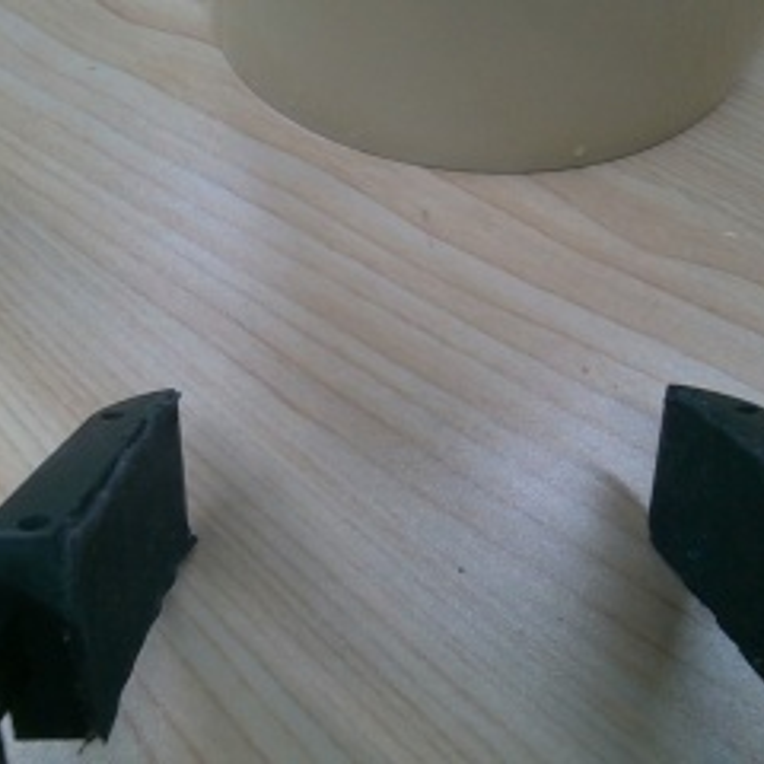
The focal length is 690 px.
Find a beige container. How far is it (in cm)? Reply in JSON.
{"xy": [495, 87], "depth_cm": 12.6}
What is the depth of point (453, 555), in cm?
10.3
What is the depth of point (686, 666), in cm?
9.5
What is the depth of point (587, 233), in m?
0.134
